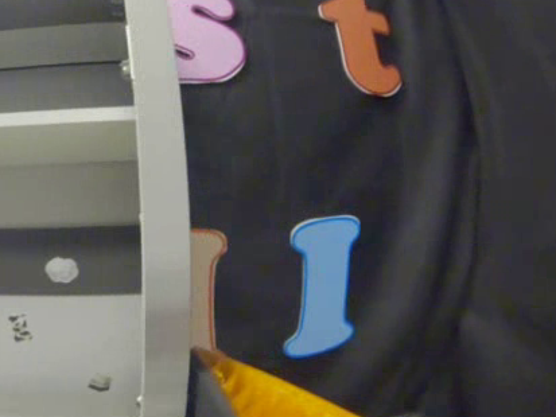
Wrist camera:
Prompt: 0.4 meters — is the point at (x=49, y=272) closer than that to the camera? Answer yes or no.
Response: no

Prompt: The point at (x=108, y=306) — depth?
Response: Around 0.62 meters.

Prompt: quick q: the point at (x=295, y=15) under 0.4 meters from the cam? Answer yes or no.
Response: no

Prompt: Guess how far the point at (x=232, y=26) is from the lens.
Response: About 0.76 meters from the camera.

Prompt: What's the depth to the point at (x=384, y=222)?
Response: It's roughly 0.86 meters from the lens.

Prompt: What is the Euclidean distance between the point at (x=232, y=26) and the point at (x=49, y=272)?
Response: Around 0.60 meters, point to point.

Prompt: What's the camera depth reading for the point at (x=61, y=217)?
Response: Close to 0.60 meters.

Prompt: How much distance separates the camera from the point at (x=96, y=230)?
Response: Maybe 0.62 meters.

